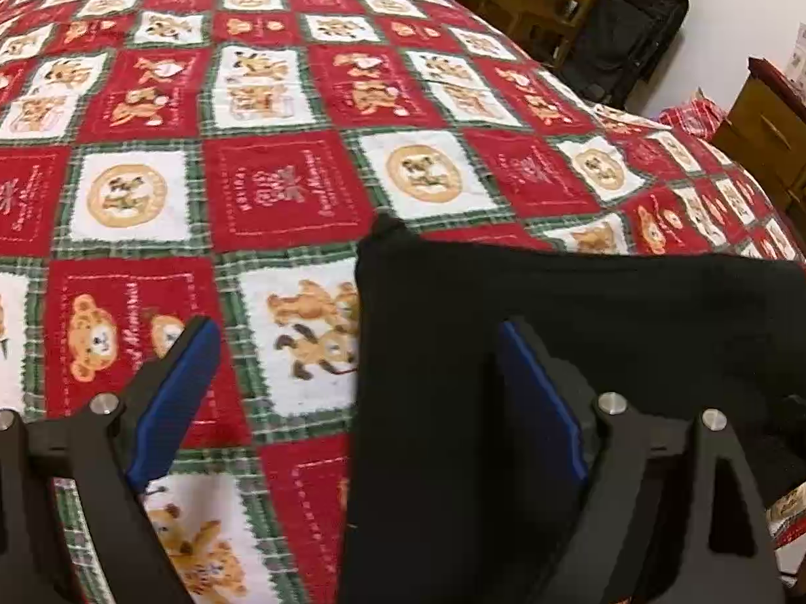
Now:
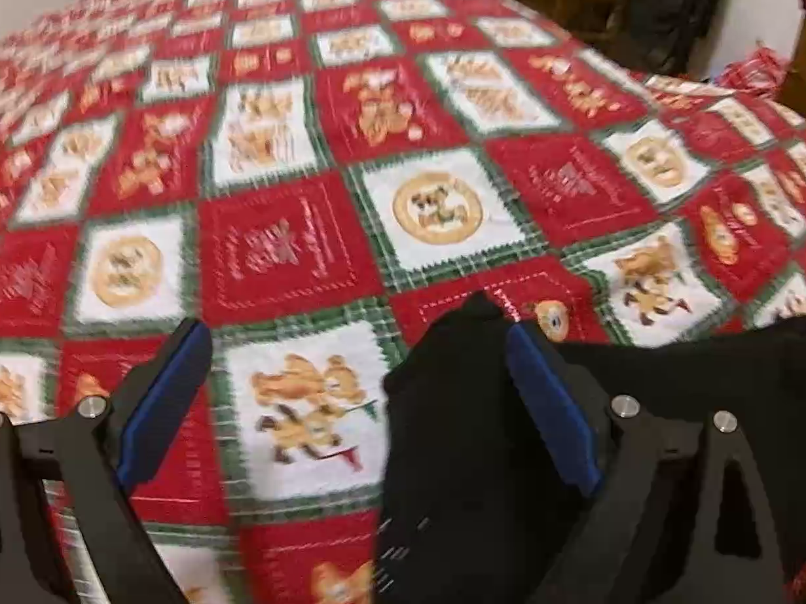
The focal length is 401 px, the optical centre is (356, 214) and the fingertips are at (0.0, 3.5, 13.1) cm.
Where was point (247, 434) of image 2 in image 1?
[265, 352]
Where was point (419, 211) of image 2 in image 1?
[409, 173]
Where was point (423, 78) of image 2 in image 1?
[406, 67]
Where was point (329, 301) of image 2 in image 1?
[336, 237]
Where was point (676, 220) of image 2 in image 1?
[617, 213]
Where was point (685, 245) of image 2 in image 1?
[624, 232]
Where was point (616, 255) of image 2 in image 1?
[571, 230]
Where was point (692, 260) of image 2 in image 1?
[629, 245]
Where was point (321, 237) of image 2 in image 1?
[324, 183]
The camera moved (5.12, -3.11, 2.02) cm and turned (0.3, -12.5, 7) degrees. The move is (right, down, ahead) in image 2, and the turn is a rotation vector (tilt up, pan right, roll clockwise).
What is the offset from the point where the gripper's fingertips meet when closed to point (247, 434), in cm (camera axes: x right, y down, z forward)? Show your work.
Same point in image 1: (265, 352)
Lens distortion: too large to triangulate
Depth by eye ≈ 15.0 cm
Right of the camera ≈ -4.7 cm
Down from the camera ≈ 9.5 cm
From the fingertips = (right, down, depth) - fingertips = (-4.7, 9.5, 15.0) - (0.0, 3.5, 13.1) = (-4.7, 6.0, 1.9) cm
If I closed now, would that point be between the fingertips? no
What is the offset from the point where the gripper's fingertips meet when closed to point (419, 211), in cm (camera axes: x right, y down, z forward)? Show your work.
Same point in image 1: (409, 173)
Lens distortion: small
Without the rotation = (409, 173) rotated by (-0.3, 12.5, -7) degrees = (496, 161)
Disparity in x = 496 - 419 = 77 px
Pixels from centre = 496 - 356 = 140 px
Depth = (focal length * move right - pixels from centre * move ahead) / disparity = (401 * 5.12 - 140 * 2.02) / 77 = (2053.12 - 282.8) / 77 = 1770.32 / 77 = 23.0 cm
Right of the camera = (x - centre x) * depth / focal length = (419 - 356) * 23.0 / 401 = 3.6 cm
Down from the camera = (y - centre y) * depth / focal length = (211 - 214) * 23.0 / 401 = -0.2 cm
From the fingertips = (right, down, depth) - fingertips = (3.6, -0.2, 23.0) - (0.0, 3.5, 13.1) = (3.6, -3.7, 9.9) cm
If I closed now, would that point be between the fingertips? no
